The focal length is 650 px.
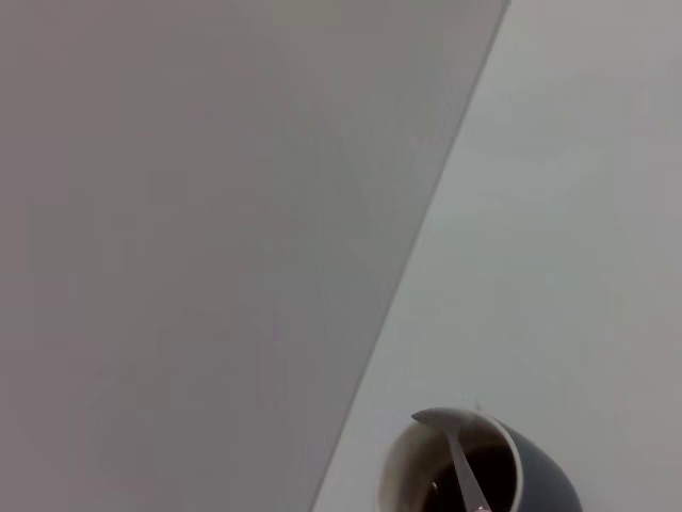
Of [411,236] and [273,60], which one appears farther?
[411,236]

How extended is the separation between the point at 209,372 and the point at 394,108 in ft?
0.920

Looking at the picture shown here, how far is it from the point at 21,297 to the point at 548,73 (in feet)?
1.535

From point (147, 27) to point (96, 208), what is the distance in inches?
4.46

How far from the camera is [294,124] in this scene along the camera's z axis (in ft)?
1.519

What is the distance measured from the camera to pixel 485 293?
47.8 centimetres

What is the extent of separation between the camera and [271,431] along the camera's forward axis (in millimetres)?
437

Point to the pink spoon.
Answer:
(460,454)

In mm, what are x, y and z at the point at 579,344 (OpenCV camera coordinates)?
(155, 54, 413)

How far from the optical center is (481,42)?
2.153ft

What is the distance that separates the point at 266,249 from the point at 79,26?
0.173 metres

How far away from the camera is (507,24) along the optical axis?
66.1 centimetres

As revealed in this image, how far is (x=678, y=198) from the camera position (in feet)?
1.412

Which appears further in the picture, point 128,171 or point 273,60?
point 273,60

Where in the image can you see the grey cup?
[544,470]

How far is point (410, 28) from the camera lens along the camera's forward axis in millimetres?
575

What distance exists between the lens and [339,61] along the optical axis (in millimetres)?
503

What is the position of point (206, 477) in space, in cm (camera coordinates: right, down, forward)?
(-7.7, 13.3, 39.6)

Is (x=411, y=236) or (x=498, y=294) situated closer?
(x=498, y=294)
